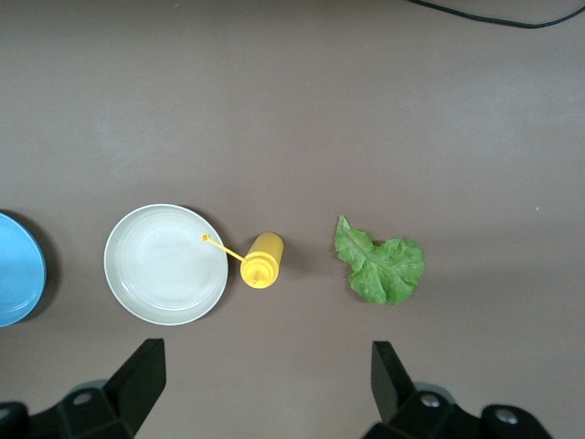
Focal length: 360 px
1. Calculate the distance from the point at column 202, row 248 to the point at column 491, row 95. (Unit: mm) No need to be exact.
510 millimetres.
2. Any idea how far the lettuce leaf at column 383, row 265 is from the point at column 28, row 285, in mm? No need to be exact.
581 millimetres.
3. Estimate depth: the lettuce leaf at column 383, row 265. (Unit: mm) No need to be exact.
563 millimetres.
